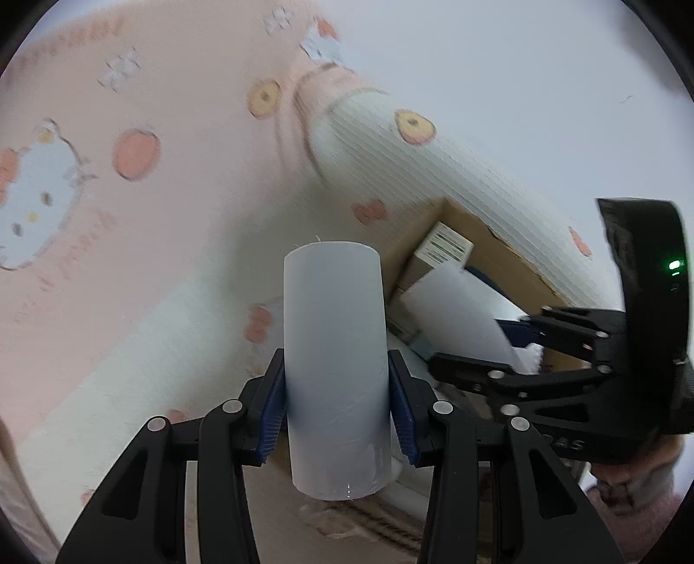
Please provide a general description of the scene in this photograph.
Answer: A black gripper in the foreground holds a white cylindrical object upright above a fabric surface printed with cartoon designs. Behind it is an open cardboard box containing several items, and a second black gripper at the right holds another white object over the box.
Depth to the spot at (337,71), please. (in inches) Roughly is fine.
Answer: 11
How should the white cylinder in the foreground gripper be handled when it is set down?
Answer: It should be held with gentle, even pressure and lowered upright onto a stable, flat surface before being released.
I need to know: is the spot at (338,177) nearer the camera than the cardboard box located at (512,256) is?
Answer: no
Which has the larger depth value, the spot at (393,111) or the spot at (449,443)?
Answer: spot at (393,111)
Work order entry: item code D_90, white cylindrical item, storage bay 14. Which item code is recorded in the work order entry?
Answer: The item code is D_90.
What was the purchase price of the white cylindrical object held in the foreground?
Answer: The price of the object cannot be determined from the photograph.
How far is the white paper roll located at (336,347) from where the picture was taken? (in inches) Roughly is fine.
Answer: 4
